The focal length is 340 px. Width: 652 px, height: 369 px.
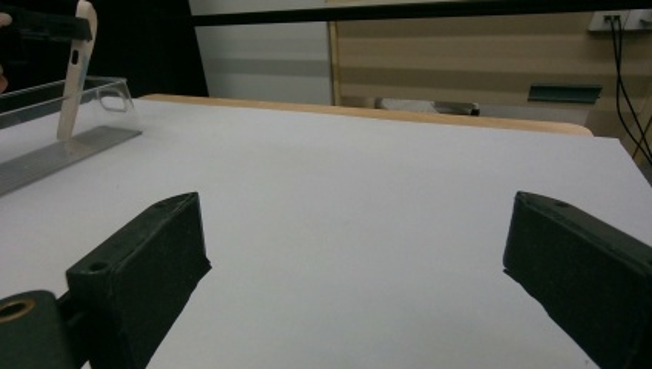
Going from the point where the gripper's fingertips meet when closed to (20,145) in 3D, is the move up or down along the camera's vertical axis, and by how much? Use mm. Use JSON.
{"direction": "up", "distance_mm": 47}

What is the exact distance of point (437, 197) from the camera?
278 millimetres

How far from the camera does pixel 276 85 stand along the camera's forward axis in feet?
5.52

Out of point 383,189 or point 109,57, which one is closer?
point 383,189

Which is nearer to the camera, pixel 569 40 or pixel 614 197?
pixel 614 197

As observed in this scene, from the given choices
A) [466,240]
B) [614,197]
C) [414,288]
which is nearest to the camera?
[414,288]

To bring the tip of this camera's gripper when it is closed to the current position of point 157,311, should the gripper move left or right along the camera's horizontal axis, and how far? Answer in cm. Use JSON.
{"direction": "left", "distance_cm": 4.4}

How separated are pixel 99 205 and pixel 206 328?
0.630ft

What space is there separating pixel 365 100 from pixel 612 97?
0.93m

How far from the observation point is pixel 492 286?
195 mm

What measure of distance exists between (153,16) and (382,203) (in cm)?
144.6

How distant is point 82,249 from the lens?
0.25 meters

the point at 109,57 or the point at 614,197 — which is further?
the point at 109,57

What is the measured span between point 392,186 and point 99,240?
0.24m

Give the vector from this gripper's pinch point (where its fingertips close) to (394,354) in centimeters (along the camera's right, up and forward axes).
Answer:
(2.5, -7.7, 5.2)

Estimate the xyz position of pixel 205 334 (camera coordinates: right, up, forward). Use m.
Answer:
(-0.065, -0.082, 0.181)

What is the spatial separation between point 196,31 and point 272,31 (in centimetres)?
44.5

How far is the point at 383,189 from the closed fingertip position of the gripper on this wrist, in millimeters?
187

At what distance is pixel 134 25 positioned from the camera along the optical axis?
125.2 centimetres

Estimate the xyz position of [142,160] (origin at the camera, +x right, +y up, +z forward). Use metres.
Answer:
(-0.210, 0.027, 0.381)

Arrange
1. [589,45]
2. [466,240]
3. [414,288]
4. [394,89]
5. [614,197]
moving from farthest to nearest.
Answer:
[394,89] > [589,45] > [614,197] > [466,240] > [414,288]

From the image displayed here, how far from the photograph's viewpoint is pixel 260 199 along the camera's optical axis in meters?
0.29

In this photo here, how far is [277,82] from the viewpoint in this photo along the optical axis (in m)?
1.67

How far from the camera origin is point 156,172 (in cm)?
35.0

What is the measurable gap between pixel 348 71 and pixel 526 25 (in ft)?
2.31

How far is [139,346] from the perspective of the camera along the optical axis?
0.209ft

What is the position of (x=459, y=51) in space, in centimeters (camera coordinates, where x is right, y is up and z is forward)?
(51.9, 51.7, 129.4)
